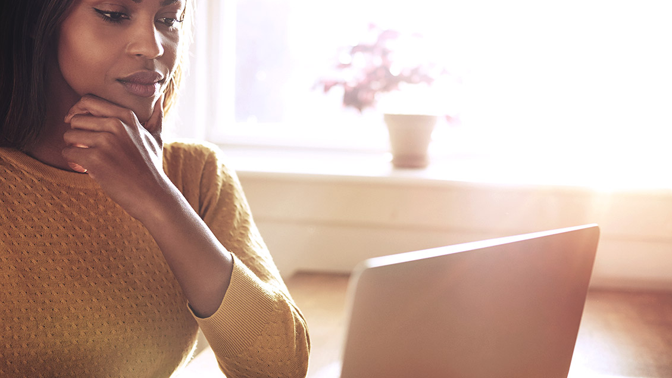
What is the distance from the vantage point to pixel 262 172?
6.73 feet

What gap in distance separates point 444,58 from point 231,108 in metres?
0.76

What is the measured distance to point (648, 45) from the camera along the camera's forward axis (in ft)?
7.14

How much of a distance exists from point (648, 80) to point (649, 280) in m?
0.66

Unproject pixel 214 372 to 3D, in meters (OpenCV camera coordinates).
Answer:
(-0.19, 0.29, 1.10)

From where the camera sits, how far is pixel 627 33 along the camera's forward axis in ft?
7.24

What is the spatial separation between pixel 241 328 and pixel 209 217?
0.28 meters

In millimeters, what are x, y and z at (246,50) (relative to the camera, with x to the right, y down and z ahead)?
(-312, -485, 2417)

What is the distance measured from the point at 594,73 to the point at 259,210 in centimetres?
118

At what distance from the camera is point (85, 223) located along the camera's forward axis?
1.00 m

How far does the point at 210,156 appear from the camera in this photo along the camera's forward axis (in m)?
1.23

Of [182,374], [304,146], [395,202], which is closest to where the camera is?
[182,374]

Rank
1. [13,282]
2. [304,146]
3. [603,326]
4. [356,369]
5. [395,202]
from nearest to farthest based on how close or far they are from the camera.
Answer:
1. [356,369]
2. [13,282]
3. [603,326]
4. [395,202]
5. [304,146]

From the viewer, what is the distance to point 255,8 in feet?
7.87

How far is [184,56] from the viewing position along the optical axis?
1256mm

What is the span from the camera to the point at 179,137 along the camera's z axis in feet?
7.59

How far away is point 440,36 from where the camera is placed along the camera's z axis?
2.33 meters

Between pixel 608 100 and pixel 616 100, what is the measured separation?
3 centimetres

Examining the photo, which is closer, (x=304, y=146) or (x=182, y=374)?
(x=182, y=374)

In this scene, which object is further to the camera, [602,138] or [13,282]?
[602,138]

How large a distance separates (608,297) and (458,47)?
0.98 m

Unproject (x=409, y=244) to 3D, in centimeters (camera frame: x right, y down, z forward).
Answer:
(22, 16, 205)

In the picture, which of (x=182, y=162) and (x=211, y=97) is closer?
(x=182, y=162)
